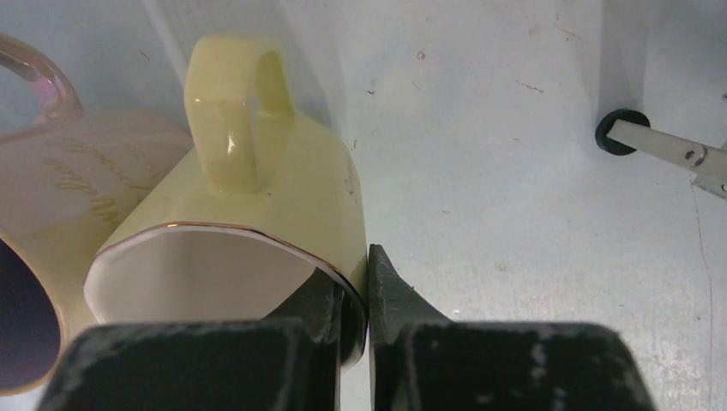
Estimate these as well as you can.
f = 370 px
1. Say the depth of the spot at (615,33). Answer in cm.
About 17.2 cm.
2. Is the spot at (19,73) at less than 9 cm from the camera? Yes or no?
No.
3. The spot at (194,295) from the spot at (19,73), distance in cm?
About 14.3 cm.
